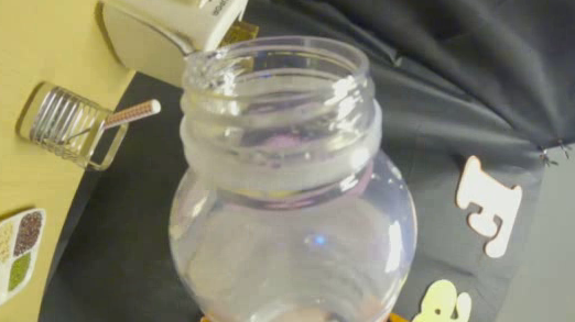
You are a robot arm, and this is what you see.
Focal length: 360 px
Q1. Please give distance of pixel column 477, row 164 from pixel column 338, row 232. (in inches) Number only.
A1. 45.2

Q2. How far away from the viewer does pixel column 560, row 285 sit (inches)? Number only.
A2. 38.9

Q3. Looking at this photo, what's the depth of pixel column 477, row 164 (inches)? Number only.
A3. 41.5

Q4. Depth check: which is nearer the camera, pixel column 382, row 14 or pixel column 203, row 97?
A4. pixel column 203, row 97

